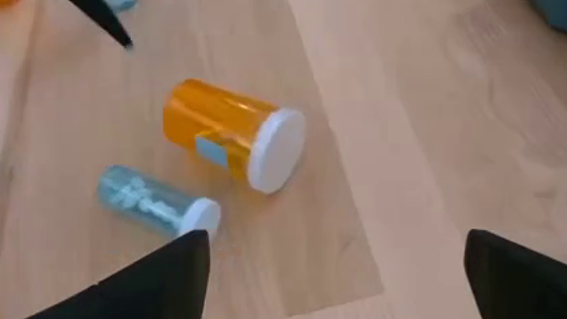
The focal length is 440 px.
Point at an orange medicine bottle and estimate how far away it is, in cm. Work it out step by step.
Position in the image: (243, 131)
Endpoints: (170, 97), (297, 160)
Apparent size = √((297 − 170)² + (160 − 97)²) = 142 px
True size ≈ 7.4 cm
Distance from the camera = focal length × true size ÷ apparent size = 440 × 7.4 ÷ 142 = 22.9 cm
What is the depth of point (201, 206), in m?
0.206
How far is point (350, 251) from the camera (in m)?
0.218
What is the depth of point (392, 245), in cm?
21.8
